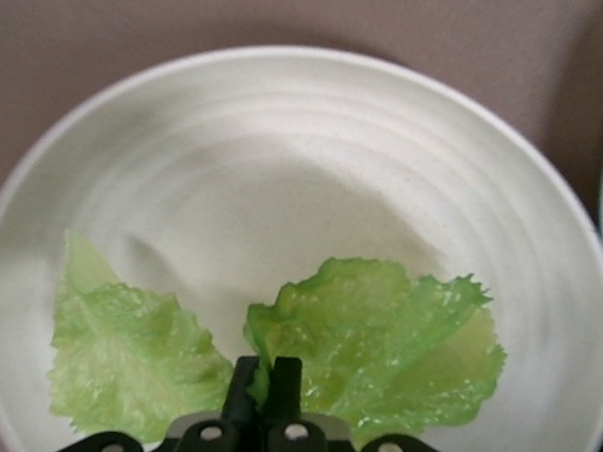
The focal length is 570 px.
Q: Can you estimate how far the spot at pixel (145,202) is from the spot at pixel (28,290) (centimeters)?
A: about 5.4 cm
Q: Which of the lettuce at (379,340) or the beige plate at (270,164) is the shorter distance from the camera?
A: the lettuce
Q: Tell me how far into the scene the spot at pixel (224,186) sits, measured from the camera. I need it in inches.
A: about 8.0 in
